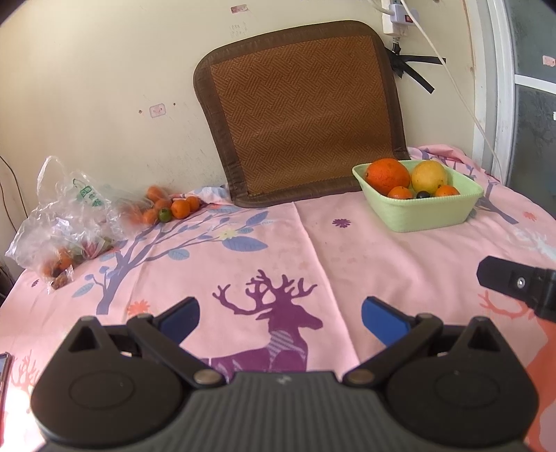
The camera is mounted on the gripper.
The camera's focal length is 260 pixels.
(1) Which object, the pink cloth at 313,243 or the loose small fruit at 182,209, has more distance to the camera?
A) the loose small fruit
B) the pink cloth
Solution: A)
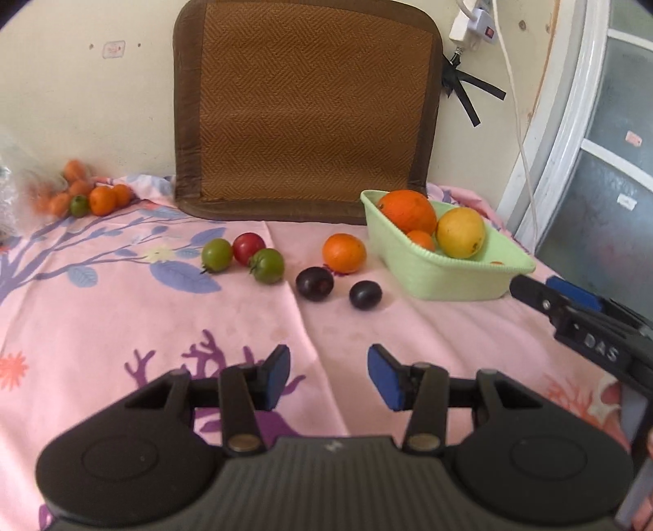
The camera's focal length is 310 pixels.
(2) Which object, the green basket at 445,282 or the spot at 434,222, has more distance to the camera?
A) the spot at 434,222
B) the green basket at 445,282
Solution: A)
